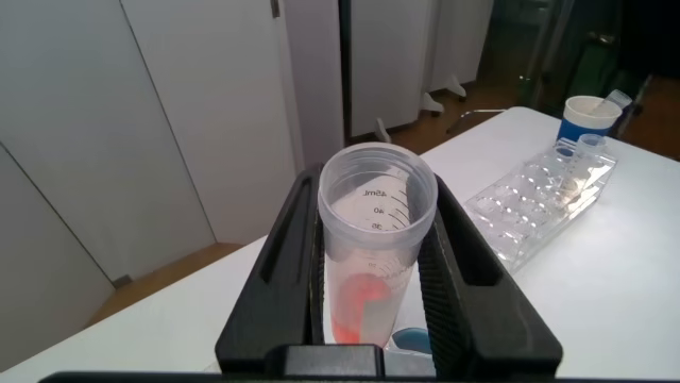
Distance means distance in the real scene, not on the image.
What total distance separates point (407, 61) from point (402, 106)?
0.255 metres

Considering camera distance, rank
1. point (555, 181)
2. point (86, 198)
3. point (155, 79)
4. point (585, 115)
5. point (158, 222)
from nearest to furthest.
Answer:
point (555, 181), point (585, 115), point (155, 79), point (86, 198), point (158, 222)

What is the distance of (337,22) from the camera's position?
1110 mm

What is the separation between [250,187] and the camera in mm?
1226

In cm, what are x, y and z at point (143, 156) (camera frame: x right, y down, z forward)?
(-61.4, -10.9, 110.6)

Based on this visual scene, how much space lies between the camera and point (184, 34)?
908mm

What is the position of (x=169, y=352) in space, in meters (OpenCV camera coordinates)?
(-0.182, 0.179, 0.378)

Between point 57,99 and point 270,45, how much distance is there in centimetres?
58.4

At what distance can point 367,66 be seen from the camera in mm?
1672

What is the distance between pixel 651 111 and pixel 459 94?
1.033m

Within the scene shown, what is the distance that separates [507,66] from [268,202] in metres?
2.309

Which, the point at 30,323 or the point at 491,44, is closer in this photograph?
the point at 30,323

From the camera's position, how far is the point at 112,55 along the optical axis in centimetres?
91.9

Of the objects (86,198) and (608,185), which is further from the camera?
(86,198)

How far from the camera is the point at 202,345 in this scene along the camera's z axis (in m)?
0.382

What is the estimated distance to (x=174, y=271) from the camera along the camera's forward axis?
137.6 centimetres

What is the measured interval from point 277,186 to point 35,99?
696 millimetres

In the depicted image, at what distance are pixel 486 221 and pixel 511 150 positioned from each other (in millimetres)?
291

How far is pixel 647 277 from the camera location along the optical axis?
416 millimetres

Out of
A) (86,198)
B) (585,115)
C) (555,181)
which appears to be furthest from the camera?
(86,198)

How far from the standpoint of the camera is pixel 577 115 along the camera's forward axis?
1.811 feet

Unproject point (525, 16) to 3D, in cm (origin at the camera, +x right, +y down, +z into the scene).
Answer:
(137.8, -125.3, 245.3)

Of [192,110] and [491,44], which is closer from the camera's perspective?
[192,110]
